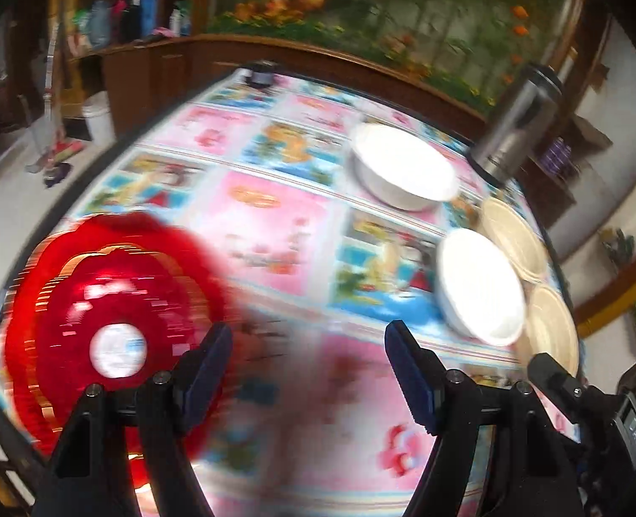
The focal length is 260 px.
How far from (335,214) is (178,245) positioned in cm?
16.7

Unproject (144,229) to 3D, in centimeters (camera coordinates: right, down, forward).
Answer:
(-13.6, -2.2, 17.0)

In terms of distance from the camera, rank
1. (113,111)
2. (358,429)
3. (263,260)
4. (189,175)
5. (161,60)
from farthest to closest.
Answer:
(113,111) → (161,60) → (189,175) → (263,260) → (358,429)

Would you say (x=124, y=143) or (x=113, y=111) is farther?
(x=113, y=111)

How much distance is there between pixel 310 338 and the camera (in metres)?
0.198

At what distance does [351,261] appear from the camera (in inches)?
9.87

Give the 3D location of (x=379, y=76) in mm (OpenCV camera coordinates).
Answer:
(298, -849, 973)

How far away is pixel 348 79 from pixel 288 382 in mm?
1273

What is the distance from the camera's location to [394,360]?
9.9cm

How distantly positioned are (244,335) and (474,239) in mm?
252

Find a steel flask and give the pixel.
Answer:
(519, 123)

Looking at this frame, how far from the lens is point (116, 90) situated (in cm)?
92.7

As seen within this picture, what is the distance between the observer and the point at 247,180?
27.8 centimetres

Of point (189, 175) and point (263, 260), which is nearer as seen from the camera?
point (263, 260)

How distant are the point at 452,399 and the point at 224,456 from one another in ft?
0.504

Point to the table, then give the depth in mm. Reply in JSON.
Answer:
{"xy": [279, 232], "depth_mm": 248}

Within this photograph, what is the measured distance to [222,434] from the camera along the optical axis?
0.459ft

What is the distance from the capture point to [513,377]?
21.6 centimetres

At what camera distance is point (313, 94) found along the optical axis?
472mm
